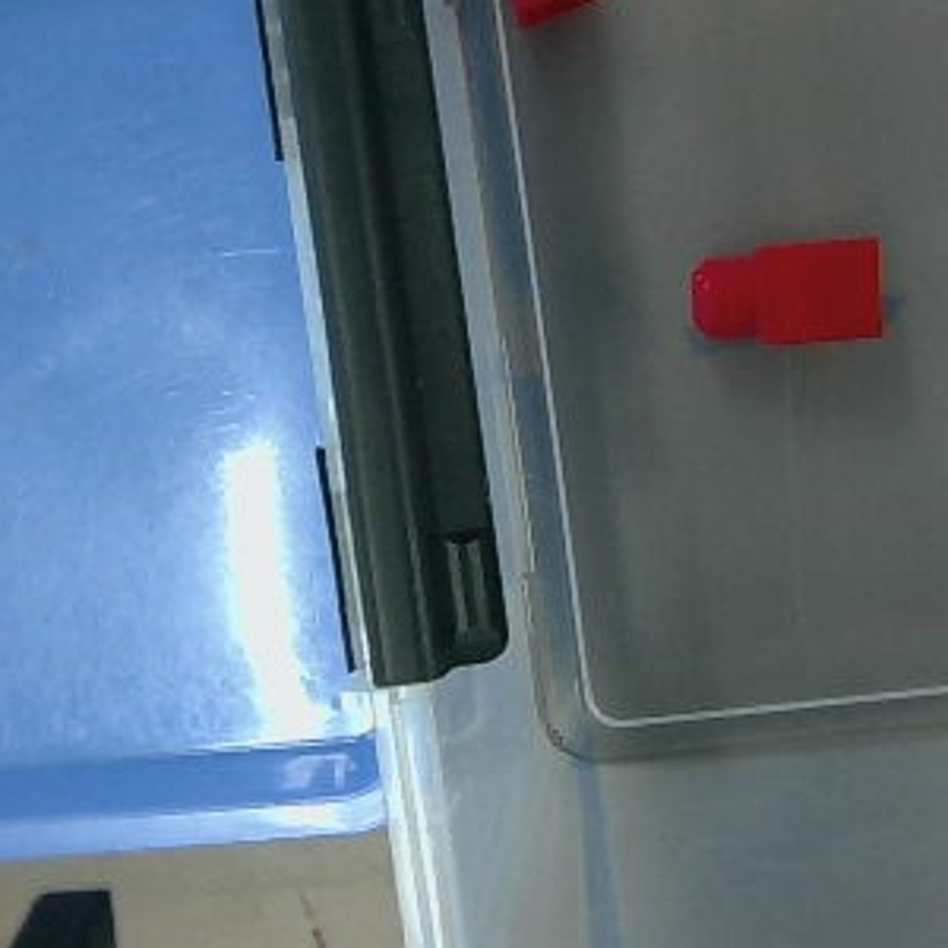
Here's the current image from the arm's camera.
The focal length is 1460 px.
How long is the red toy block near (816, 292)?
5.8cm

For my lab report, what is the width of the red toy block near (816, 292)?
3.0cm

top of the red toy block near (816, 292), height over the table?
4.1cm

